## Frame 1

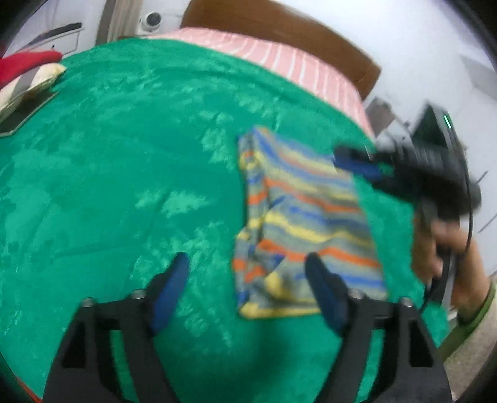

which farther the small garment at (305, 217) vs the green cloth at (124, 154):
The small garment.
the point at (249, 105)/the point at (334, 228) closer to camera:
The point at (334, 228).
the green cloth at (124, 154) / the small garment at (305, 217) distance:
215mm.
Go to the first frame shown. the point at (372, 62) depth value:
1154mm.
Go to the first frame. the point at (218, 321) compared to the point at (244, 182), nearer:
The point at (218, 321).
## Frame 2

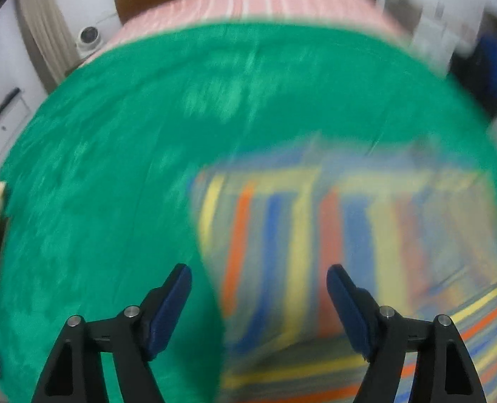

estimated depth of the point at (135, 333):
61mm.
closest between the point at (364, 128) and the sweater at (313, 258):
The sweater at (313, 258).
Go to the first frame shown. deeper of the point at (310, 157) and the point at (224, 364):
The point at (310, 157).
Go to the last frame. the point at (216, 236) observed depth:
177mm.
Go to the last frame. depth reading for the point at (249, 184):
205mm.
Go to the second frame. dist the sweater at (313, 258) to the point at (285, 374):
93mm.
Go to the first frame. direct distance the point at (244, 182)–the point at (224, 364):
181mm.
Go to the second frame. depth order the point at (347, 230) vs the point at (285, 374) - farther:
The point at (347, 230).
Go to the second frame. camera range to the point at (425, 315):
124mm.
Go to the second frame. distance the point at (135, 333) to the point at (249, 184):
163mm.
